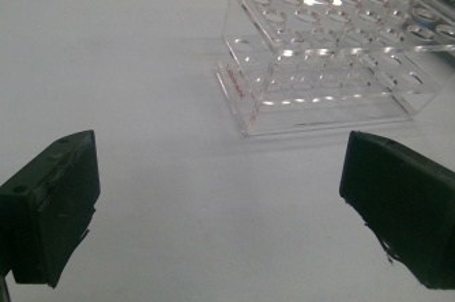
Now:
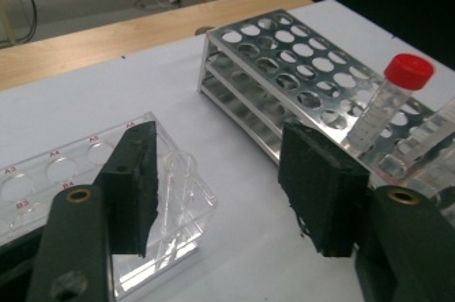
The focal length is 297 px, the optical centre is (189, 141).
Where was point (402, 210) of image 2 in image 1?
on the gripper
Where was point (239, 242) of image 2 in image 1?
[450, 127]
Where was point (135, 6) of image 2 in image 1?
hidden
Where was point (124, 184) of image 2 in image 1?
on the gripper
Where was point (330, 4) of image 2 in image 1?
out of view
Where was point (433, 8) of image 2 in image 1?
out of view
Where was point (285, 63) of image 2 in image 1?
out of view
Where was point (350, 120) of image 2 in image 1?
out of view
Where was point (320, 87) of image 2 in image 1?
out of view
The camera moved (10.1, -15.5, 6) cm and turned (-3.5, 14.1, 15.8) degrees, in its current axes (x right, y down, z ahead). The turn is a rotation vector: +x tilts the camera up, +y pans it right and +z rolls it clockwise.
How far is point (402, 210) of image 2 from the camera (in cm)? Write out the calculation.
In image 1: it moves with the camera, so can't triangulate
Estimated depth ≈ 6.4 cm
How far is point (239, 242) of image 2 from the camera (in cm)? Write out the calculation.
In image 1: (450, 127)
Lens distortion: small
Corrected for the turn = (450, 127) rotated by (3.5, -14.1, -15.8) degrees = (331, 61)
Disparity in y = 61 - 242 = -181 px
Pixels from centre = 61 - 141 = -80 px
Depth = (focal length * move down - pixels from centre * move ahead) / disparity = (297 * (-15.5) - (-80) * 6) / (-181) = (-4603.5 - (-480)) / (-181) = -4123.5 / (-181) = 22.8 cm
